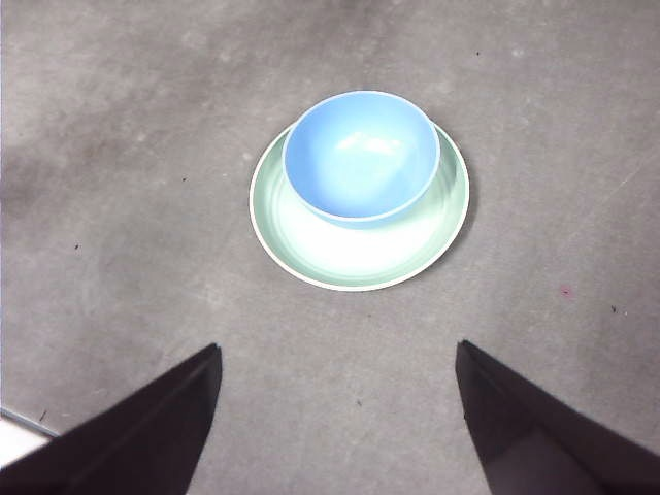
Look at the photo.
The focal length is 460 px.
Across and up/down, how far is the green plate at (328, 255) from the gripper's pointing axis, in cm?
Aligning the claw with the green plate at (328, 255) in the gripper's own frame takes 0.9 cm to the left and 9.0 cm down.
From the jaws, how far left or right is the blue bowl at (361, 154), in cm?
2.3 cm to the right to line up with the blue bowl at (361, 154).
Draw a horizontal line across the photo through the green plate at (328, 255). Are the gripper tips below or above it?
The gripper tips appear below the green plate at (328, 255) in the photo.
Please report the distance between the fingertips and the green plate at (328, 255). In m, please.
The gap is 0.303 m.
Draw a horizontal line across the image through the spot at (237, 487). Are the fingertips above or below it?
The fingertips appear above the spot at (237, 487) in the image.
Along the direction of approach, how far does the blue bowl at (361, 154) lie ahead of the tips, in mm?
Around 365 mm forward.
